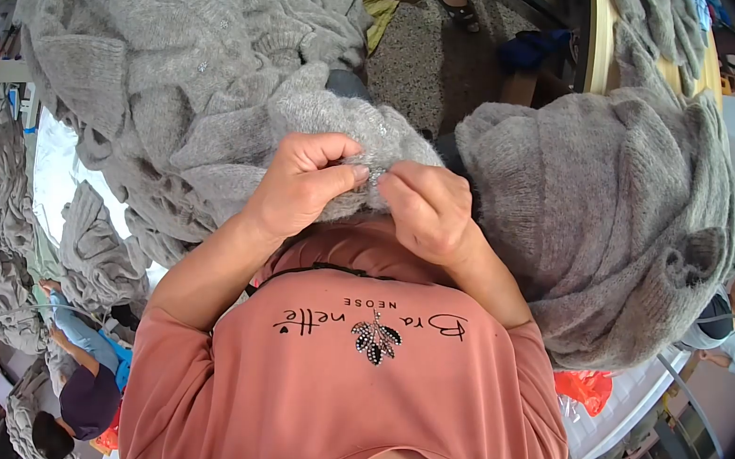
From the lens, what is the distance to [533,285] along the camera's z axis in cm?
35.3

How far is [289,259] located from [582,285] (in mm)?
360

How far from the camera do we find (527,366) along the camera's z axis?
0.24 m

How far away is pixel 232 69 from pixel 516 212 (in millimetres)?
417

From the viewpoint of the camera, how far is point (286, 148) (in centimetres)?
19.9

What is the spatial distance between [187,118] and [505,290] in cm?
49.6

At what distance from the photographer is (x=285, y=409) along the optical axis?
15.4 centimetres

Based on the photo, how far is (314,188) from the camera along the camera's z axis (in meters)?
0.20

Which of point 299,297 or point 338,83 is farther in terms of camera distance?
point 338,83

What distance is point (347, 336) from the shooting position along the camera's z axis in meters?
0.21

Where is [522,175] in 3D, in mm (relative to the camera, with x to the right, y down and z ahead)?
(186, -64, 304)

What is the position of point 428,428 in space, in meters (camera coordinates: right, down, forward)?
(0.045, 0.136, 0.162)

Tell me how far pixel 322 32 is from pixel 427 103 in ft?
1.92

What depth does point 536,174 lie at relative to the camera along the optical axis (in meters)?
0.29

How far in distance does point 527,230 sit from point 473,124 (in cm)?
21.7

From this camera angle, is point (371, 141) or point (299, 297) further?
point (371, 141)

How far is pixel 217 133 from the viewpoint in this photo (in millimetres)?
330

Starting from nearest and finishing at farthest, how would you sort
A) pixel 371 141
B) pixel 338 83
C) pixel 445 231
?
pixel 445 231
pixel 371 141
pixel 338 83

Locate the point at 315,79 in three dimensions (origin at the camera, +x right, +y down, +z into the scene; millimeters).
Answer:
(-74, -224, 385)

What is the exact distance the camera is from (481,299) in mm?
276

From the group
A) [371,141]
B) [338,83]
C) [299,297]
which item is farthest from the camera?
[338,83]

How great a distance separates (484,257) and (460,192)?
93mm

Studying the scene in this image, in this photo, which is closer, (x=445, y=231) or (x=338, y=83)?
(x=445, y=231)
